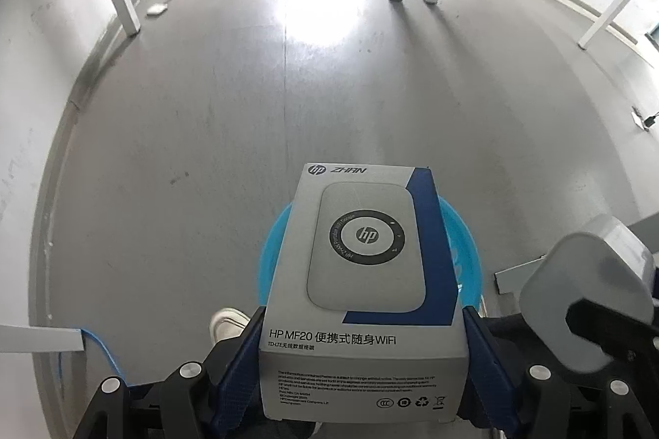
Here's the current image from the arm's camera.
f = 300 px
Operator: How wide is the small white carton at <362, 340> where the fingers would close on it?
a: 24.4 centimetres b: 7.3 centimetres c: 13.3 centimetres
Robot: b: 7.3 centimetres
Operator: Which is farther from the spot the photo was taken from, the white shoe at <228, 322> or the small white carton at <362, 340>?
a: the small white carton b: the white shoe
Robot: b: the white shoe
